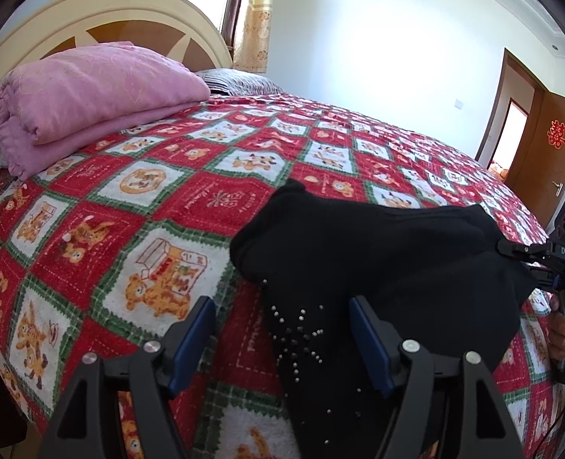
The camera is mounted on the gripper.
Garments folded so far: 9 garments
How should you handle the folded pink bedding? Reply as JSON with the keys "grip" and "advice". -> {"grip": "gentle but wide", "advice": "Grasp through the folded layers and lift slowly so it stays folded."}
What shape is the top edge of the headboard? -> The top edge of the headboard is a curved arch.
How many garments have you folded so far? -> 9 garments
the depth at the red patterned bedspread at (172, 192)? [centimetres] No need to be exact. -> 20 centimetres
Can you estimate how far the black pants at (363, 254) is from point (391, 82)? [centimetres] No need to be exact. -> 225 centimetres
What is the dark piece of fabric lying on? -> The dark fabric is lying on the bed, on top of the patterned cover.
